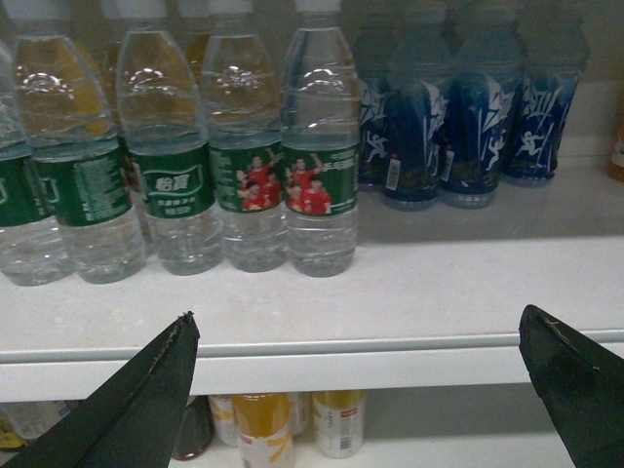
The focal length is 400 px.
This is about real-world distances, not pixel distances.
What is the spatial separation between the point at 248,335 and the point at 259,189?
0.116 metres

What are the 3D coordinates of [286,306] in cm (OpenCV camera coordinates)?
(-2.9, 4.9, 31.9)

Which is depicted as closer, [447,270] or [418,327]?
[418,327]

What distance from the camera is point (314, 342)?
0.933 ft

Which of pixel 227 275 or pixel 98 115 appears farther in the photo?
pixel 227 275

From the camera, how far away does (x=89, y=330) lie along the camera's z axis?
0.298 metres

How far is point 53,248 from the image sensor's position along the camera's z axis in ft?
1.116

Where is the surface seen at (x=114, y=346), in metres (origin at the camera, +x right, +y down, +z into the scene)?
(-0.150, 0.073, 0.283)

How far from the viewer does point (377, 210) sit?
473 millimetres

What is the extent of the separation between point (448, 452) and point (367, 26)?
53.5 centimetres

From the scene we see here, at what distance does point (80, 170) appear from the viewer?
293 millimetres

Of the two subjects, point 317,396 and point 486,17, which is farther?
point 317,396

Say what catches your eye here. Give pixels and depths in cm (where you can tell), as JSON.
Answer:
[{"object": "blue-labelled bottles", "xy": [458, 128], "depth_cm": 43.6}, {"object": "green-labelled water bottles", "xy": [319, 146]}]

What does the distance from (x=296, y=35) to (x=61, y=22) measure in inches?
6.38

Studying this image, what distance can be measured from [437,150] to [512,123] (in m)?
0.127

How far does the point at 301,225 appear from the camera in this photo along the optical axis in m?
0.329

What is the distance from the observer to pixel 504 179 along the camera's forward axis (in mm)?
532

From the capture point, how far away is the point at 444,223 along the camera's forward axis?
1.450 feet
